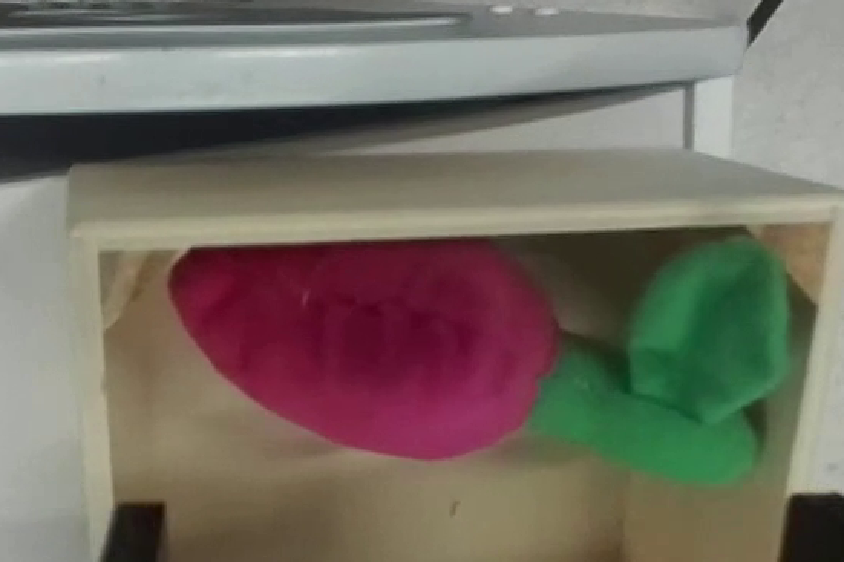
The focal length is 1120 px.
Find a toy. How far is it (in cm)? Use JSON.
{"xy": [389, 340], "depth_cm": 19.0}
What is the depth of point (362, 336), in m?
0.190
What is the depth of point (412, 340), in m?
0.189
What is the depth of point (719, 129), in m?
0.240
